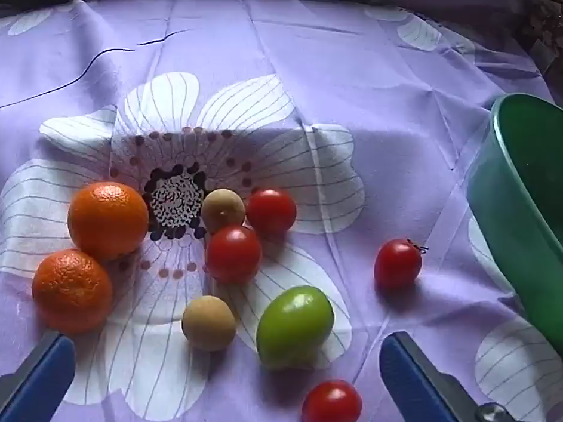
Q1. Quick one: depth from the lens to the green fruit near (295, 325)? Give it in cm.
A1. 15.9

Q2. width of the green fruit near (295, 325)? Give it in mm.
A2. 36

